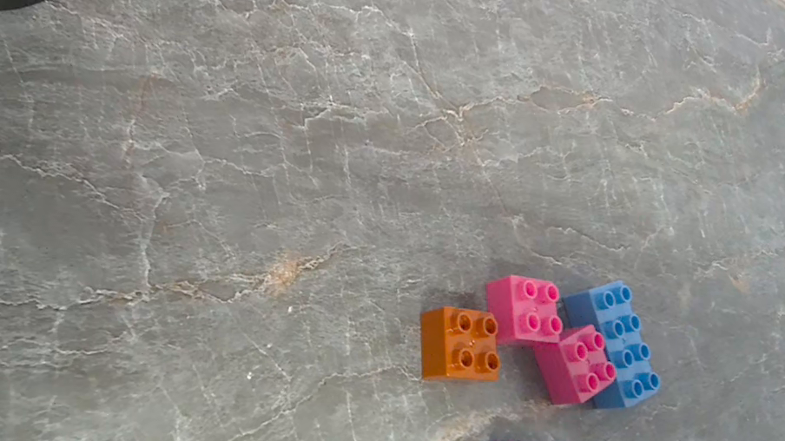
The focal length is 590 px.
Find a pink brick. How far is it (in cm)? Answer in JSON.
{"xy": [521, 298], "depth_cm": 30.8}
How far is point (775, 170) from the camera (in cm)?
51.6
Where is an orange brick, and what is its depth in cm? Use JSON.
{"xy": [458, 334], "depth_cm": 28.7}
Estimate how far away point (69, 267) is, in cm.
22.8
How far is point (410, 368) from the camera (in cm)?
29.0
